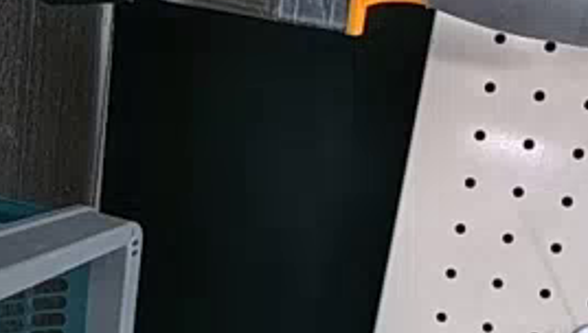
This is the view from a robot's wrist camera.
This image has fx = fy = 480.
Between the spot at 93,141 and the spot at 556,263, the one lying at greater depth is the spot at 93,141.
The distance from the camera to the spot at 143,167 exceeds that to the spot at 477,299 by 10.4 centimetres.
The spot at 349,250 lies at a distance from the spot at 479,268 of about 10.5 centimetres.
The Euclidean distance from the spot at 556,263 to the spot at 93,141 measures 37.4 centimetres.
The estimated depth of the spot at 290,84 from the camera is 37.3 centimetres.
